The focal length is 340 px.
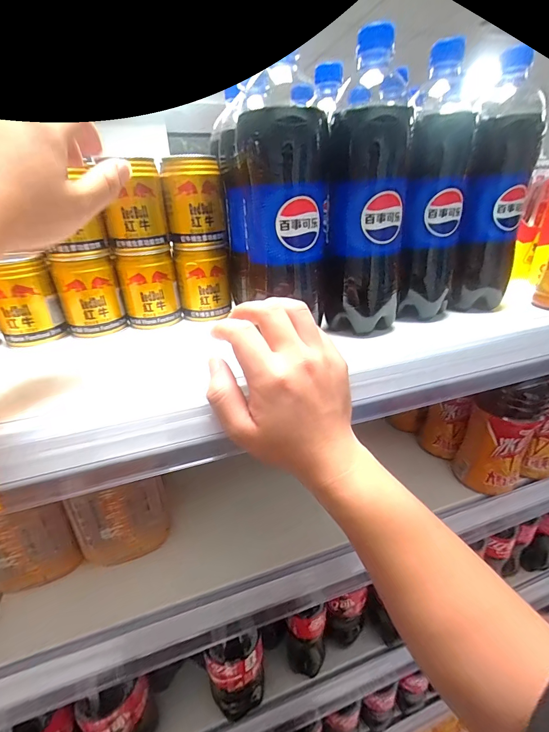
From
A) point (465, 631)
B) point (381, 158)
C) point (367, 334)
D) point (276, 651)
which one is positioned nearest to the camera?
point (465, 631)

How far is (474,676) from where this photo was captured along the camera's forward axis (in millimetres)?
216

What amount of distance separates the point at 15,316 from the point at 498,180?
1.703 ft

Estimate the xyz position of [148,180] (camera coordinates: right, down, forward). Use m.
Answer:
(-0.127, -0.187, 0.346)

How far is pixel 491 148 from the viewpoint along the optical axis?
13.56 inches

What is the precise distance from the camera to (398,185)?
316 mm

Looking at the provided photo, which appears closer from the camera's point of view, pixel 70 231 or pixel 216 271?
pixel 70 231

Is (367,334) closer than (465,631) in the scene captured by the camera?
No

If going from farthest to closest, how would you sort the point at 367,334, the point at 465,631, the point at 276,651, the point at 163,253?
the point at 276,651
the point at 163,253
the point at 367,334
the point at 465,631

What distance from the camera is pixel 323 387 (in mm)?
242

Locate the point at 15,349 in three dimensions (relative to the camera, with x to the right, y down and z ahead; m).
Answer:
(-0.285, -0.019, 0.378)

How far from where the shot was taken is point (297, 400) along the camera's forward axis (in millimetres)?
228

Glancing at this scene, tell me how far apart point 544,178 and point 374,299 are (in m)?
0.36

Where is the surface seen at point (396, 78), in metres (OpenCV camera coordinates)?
(0.135, -0.317, 0.379)

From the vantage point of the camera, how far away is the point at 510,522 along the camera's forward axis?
551 mm

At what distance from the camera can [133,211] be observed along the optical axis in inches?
13.80

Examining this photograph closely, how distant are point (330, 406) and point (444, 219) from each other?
0.24m

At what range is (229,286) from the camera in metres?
0.43

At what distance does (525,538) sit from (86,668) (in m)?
0.69

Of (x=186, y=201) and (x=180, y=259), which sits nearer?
(x=186, y=201)

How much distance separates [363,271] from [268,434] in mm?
206

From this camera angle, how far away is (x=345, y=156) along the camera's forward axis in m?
0.30

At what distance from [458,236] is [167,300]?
0.33 metres
